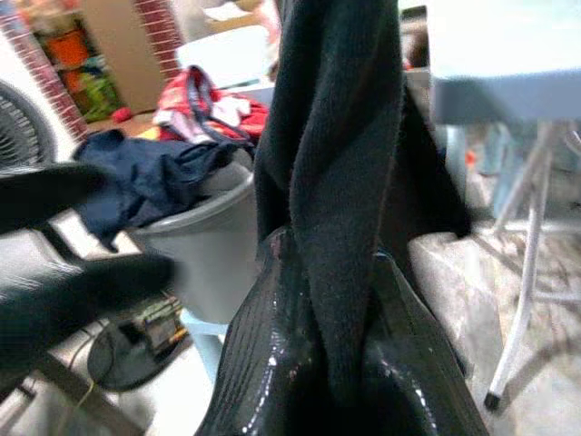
Find the difference in distance from the camera, the spot at pixel x=195, y=307 versus the spot at pixel x=301, y=254.
A. 0.62 meters B. 0.96 meters C. 0.40 meters
A
please estimate depth for the spot at pixel x=552, y=252
A. 0.10 meters B. 0.22 meters C. 0.48 meters D. 1.04 meters
D
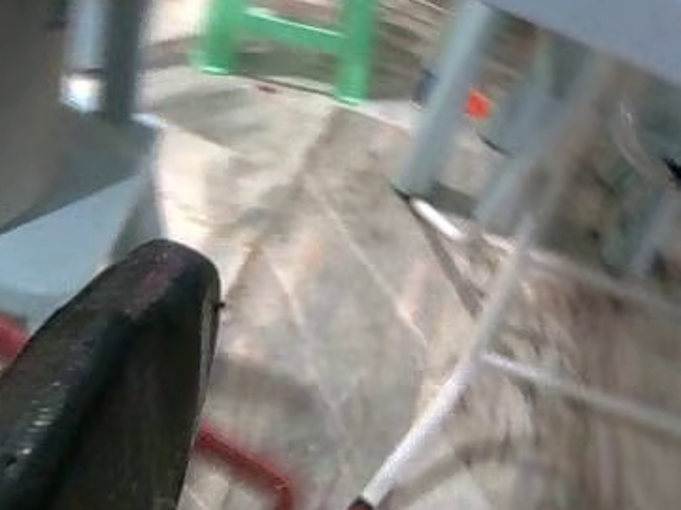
Find the difference in distance from the camera, the spot at pixel x=444, y=359 versus the spot at pixel x=638, y=12.
A. 1.25 meters B. 0.77 meters
B
please estimate depth for the spot at pixel x=536, y=484
A. 0.55 meters B. 3.36 meters C. 1.01 meters D. 1.84 meters
C
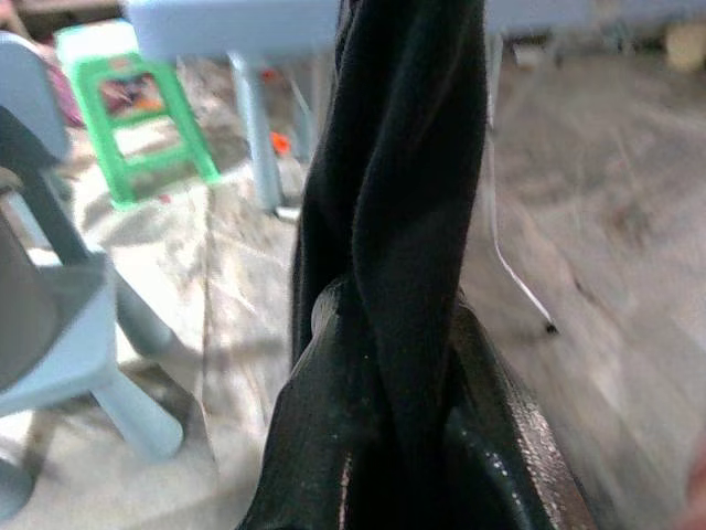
Find the difference in distance from the camera, the spot at pixel x=246, y=209 versus the spot at pixel x=46, y=102.
A. 1.49 meters B. 0.68 meters C. 0.14 meters D. 0.31 meters
B
please estimate depth for the spot at pixel x=51, y=261
A. 0.48 meters B. 0.29 meters C. 0.80 meters
C
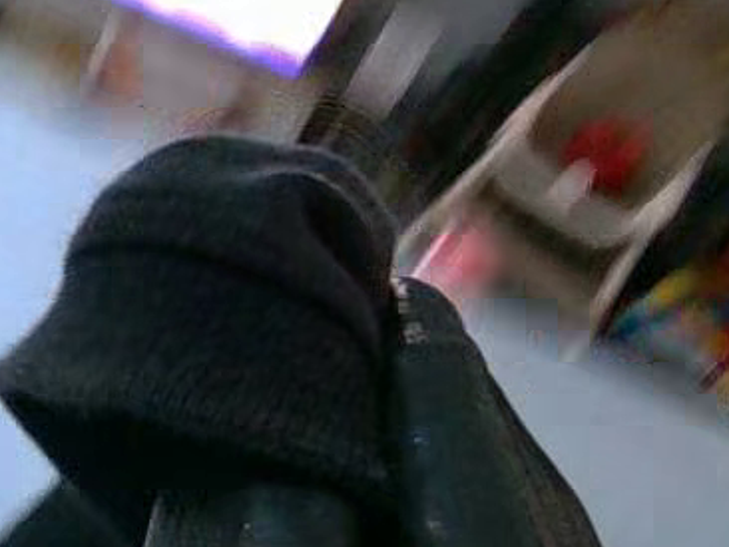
please estimate depth for the spot at pixel x=86, y=253
A. 0.14 meters B. 0.10 meters C. 0.07 meters D. 0.20 meters
C
